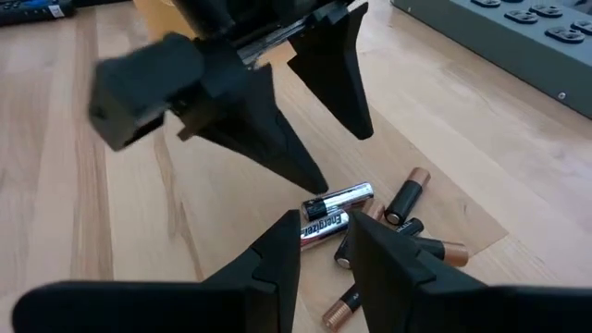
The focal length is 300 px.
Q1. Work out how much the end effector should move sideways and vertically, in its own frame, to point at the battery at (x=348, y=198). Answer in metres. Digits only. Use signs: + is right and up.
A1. +0.023, -0.033

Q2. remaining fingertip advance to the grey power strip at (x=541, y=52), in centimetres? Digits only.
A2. 21.9

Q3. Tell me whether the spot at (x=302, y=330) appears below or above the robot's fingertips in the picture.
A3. below

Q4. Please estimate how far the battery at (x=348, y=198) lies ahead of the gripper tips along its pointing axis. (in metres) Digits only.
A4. 0.084

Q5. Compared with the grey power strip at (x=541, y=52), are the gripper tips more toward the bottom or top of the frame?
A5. bottom

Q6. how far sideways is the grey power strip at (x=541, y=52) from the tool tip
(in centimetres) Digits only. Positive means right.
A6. +22.9

